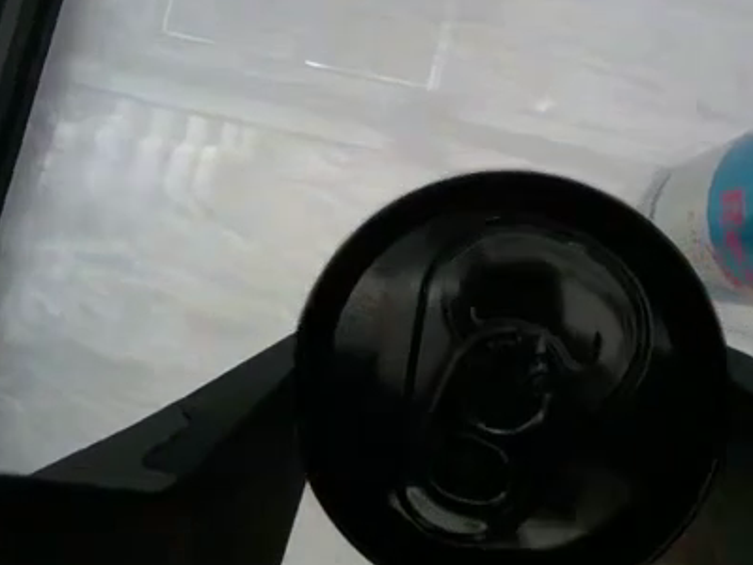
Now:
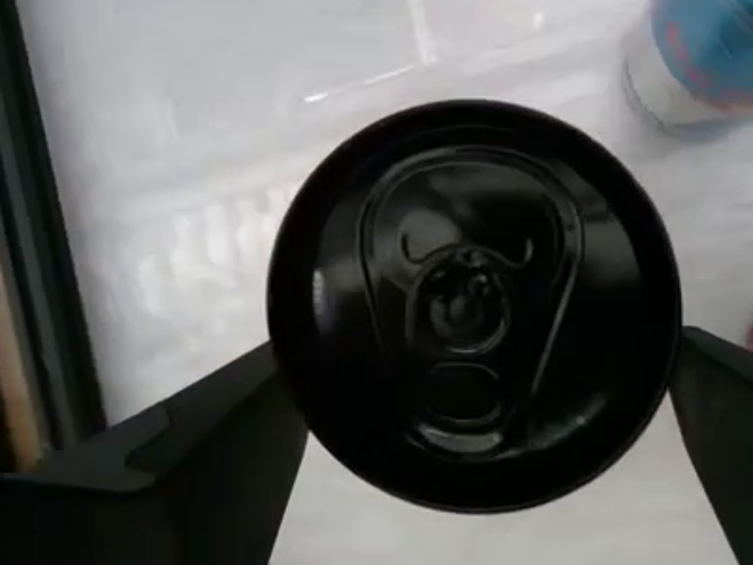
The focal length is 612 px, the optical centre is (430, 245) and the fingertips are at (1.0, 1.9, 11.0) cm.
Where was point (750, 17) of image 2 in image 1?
out of view
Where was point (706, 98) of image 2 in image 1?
[723, 266]
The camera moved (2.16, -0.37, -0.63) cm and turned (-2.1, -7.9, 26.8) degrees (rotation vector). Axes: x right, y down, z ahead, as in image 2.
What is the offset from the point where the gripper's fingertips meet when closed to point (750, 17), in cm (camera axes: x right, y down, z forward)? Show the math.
Match in image 1: out of view, so can't triangulate
Depth by eye: about 10.4 cm
Right of the camera = (x - centre x) * depth / focal length = (750 - 430) * 10.4 / 612 = 5.4 cm
Down from the camera = (y - centre y) * depth / focal length = (17 - 245) * 10.4 / 612 = -3.9 cm
From the fingertips = (right, down, depth) - fingertips = (5.4, -3.9, 10.4) - (1.0, 1.9, 11.0) = (4.4, -5.8, -0.6) cm
Would closing now pinch that exact spot? no
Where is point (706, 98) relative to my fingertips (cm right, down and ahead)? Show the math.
Match in image 1: (723, 266)
Lens distortion: small
Corrected for the turn = (723, 266) rotated by (2.1, 7.9, -26.8) degrees = (803, 79)
Parallax in x = 803 - 706 = 97 px
Pixels from centre = 803 - 430 = 373 px
Depth = (focal length * move right - pixels from centre * move ahead) / parallax = (612 * 2.16 - 373 * (-0.63)) / 97 = (1321.92 - (-234.99)) / 97 = 1556.91 / 97 = 16.1 cm
Right of the camera = (x - centre x) * depth / focal length = (706 - 430) * 16.1 / 612 = 7.3 cm
Down from the camera = (y - centre y) * depth / focal length = (98 - 245) * 16.1 / 612 = -3.9 cm
From the fingertips = (right, down, depth) - fingertips = (7.3, -3.9, 16.1) - (1.0, 1.9, 11.0) = (6.3, -5.8, 5.1) cm
Would closing now pinch that exact spot? no
